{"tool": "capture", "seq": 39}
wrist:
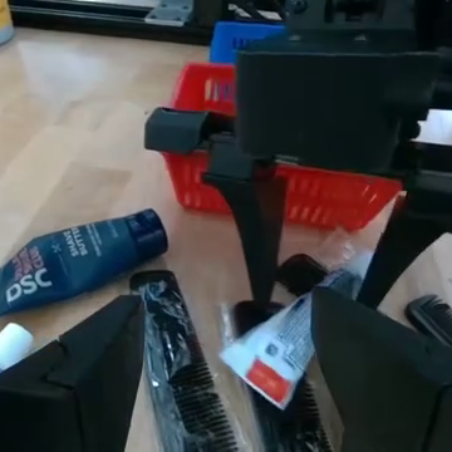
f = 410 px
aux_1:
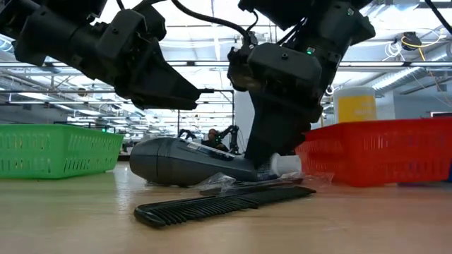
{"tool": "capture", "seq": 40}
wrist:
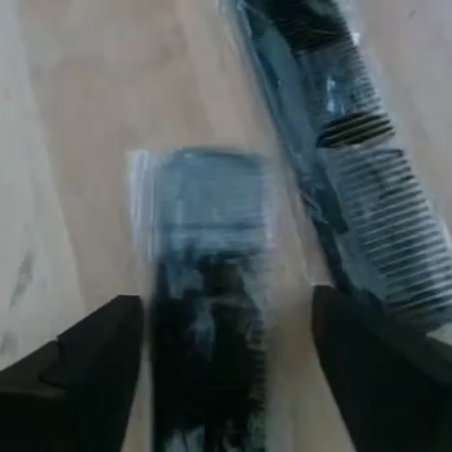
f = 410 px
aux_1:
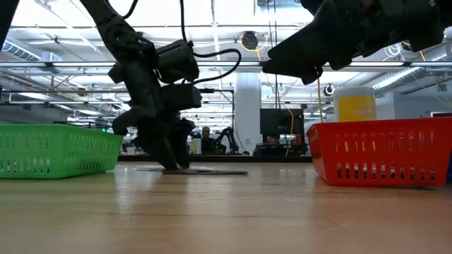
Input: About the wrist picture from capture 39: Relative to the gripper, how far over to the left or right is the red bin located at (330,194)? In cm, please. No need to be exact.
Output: 8 to the right
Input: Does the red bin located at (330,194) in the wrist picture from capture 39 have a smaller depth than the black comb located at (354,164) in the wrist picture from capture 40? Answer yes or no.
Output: No
